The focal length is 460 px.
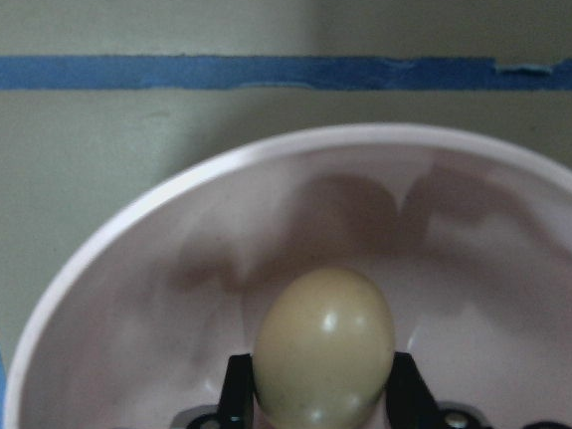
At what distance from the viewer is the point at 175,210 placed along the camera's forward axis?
0.12 m

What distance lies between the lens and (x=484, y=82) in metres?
0.14

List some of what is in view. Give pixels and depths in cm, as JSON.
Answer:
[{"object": "light-brown egg", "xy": [324, 353], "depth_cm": 13.2}]

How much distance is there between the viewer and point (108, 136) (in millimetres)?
143

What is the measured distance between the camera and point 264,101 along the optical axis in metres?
0.14

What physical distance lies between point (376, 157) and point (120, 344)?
0.291ft

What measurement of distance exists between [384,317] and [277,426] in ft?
0.16

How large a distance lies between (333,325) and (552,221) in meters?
0.06

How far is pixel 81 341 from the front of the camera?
114 mm

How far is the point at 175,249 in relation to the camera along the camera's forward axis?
135 mm

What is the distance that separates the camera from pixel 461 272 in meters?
0.15

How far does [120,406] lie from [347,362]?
68 millimetres

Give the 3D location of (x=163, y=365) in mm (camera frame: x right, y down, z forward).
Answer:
(-40, 49, 150)

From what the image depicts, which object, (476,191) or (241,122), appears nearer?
(476,191)

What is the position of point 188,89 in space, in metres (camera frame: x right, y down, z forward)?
(-0.030, -0.038, 0.140)

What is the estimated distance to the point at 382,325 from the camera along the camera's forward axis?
0.14 m

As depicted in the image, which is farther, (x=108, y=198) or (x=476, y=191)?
(x=108, y=198)

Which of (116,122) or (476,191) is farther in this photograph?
(116,122)
